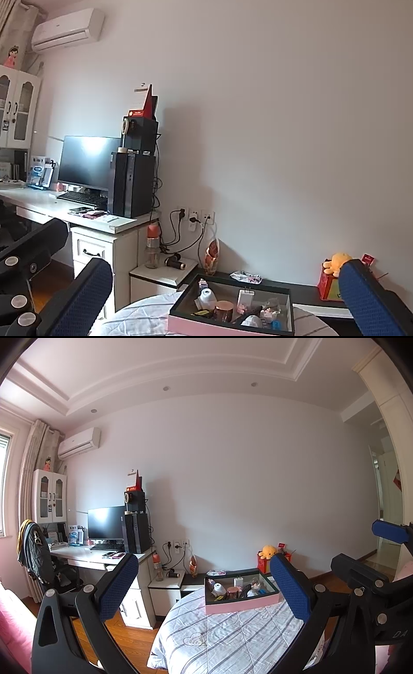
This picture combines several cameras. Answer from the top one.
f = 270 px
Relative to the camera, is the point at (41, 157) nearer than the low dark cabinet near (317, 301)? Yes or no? no
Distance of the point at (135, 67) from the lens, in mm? 1928 millimeters
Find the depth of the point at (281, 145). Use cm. 162.9 centimeters
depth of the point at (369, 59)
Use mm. 1488 millimeters
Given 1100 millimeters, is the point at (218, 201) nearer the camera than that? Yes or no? no
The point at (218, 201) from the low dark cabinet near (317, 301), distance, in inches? 34.3 inches
